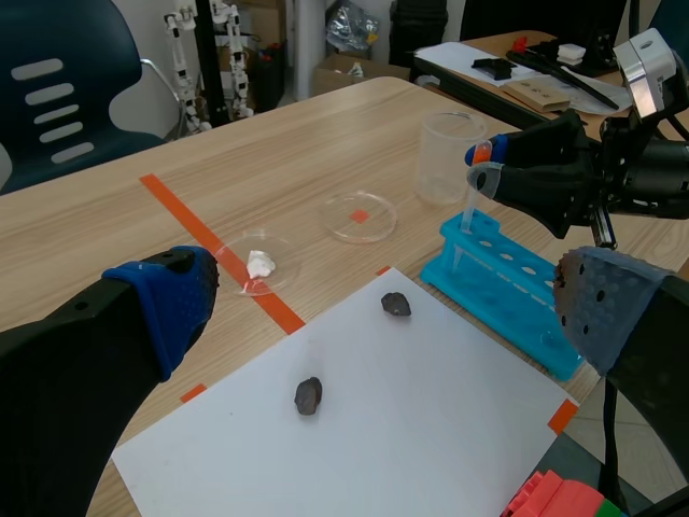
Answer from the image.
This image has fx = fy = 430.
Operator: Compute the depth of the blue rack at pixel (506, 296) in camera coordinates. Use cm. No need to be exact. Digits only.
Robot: 40
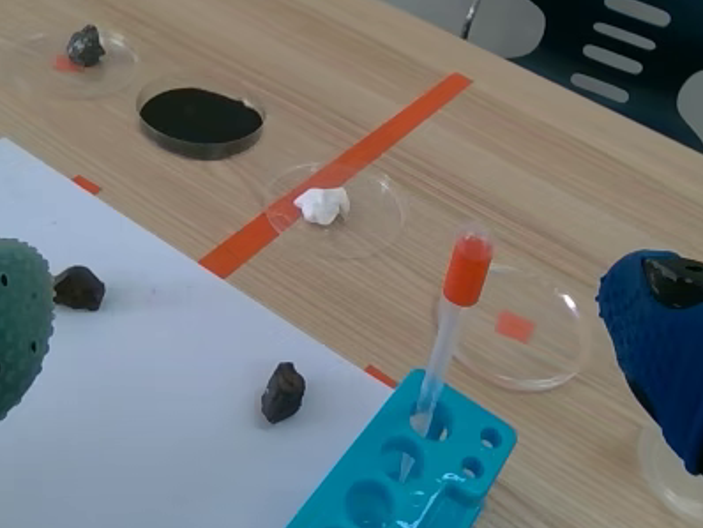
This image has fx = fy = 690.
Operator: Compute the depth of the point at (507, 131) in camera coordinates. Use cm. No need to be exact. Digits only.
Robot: 55
